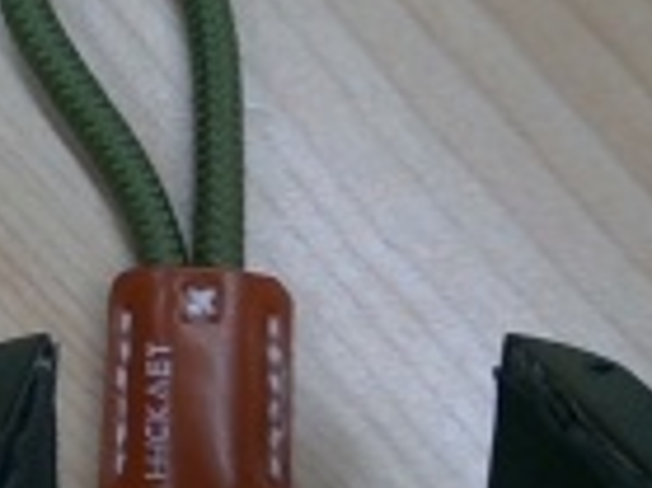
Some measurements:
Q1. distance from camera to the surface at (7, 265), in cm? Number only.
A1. 14.3

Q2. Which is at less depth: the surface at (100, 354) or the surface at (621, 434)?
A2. surface at (621, 434)

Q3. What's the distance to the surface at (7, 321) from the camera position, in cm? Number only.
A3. 14.1

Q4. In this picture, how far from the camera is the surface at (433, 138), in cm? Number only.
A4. 15.7

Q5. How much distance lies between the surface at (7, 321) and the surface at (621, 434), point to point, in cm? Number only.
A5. 8.9

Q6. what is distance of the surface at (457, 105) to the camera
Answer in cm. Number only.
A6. 15.9

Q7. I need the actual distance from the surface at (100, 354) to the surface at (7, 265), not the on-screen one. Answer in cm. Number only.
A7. 1.9

